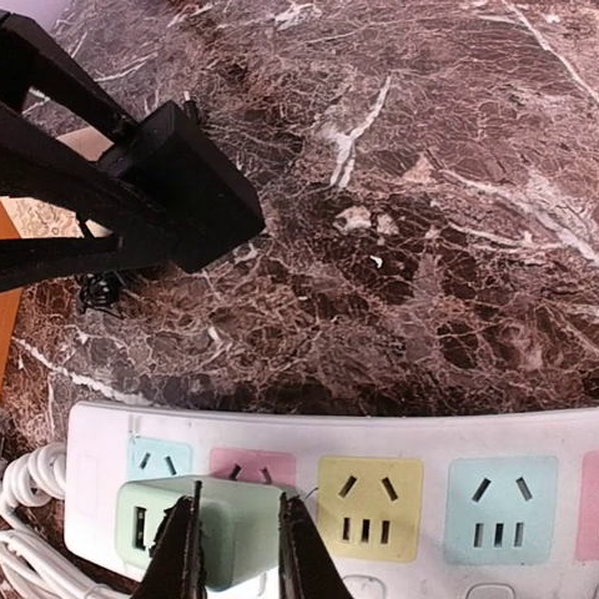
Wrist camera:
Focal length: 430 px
Should the hand be moved left or right to match up with the long white plastic power strip located at <567, 436>?
A: left
B: right
B

Identify whether the end effector should move up or down in the wrist image to point at the long white plastic power strip located at <567, 436>.
A: up
B: down
A

In this image, is the plug located at <238, 512> less than 20 mm from the tips of the fingers?
A: Yes
B: No
A

